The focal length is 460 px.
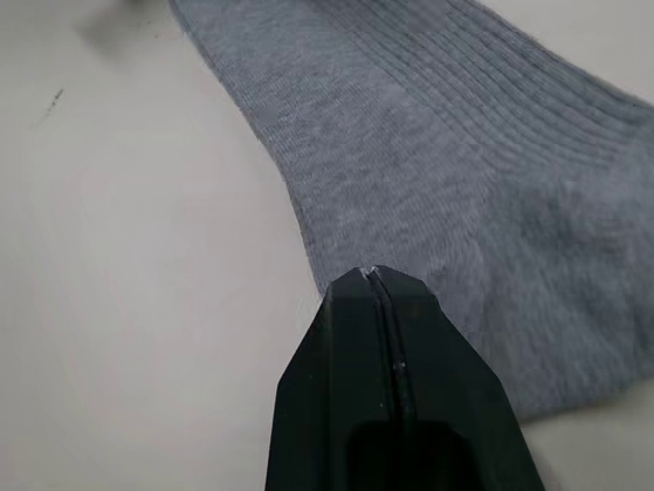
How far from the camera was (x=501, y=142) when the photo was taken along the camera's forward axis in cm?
12.3

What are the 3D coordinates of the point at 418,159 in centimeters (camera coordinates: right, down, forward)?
(2.5, -2.3, 12.2)

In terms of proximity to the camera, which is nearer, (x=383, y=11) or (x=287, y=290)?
(x=287, y=290)

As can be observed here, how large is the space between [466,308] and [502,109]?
0.065 metres

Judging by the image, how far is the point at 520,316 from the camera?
93 millimetres

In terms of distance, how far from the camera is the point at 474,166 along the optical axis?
0.118m

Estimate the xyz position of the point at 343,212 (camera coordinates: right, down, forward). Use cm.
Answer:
(0.4, -0.9, 11.9)

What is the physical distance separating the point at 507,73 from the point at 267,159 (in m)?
0.077

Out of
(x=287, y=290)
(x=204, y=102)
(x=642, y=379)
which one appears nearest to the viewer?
(x=642, y=379)

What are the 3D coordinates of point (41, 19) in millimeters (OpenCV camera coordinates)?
(-126, -99, 198)

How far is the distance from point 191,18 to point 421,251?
13.6 centimetres

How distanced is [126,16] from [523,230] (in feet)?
0.598

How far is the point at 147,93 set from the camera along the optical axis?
165mm

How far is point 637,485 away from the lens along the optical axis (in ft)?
0.277

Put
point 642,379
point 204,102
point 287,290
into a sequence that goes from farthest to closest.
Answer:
point 204,102, point 287,290, point 642,379

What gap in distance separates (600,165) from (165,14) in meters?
0.174

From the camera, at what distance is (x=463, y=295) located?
3.89 inches

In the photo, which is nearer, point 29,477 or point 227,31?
point 29,477

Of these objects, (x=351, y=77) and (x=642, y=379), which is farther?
(x=351, y=77)

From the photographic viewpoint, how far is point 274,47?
6.16 inches

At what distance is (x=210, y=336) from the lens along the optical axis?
0.115 m

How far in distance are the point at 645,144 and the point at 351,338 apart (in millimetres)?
99

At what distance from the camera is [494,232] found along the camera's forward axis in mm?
105
